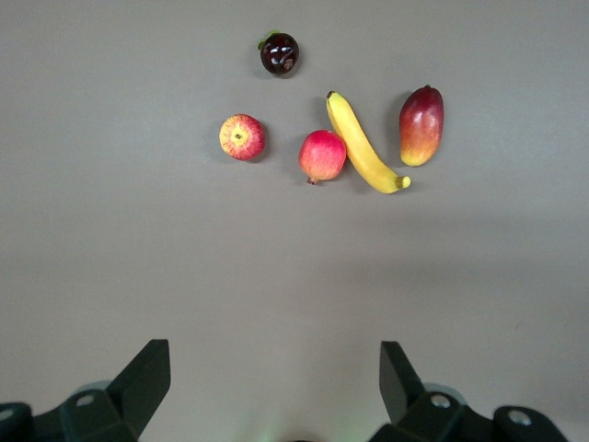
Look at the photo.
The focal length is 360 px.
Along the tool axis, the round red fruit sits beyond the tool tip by 39.2 cm.
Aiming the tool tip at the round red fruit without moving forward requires 4.8 cm right and 13.3 cm up.
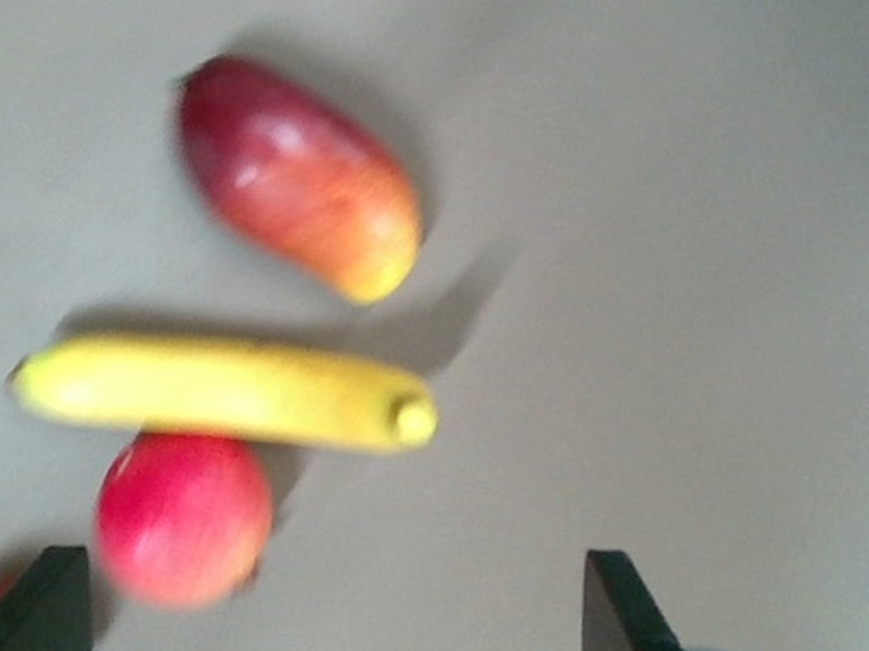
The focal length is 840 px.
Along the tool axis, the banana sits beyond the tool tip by 20.8 cm.
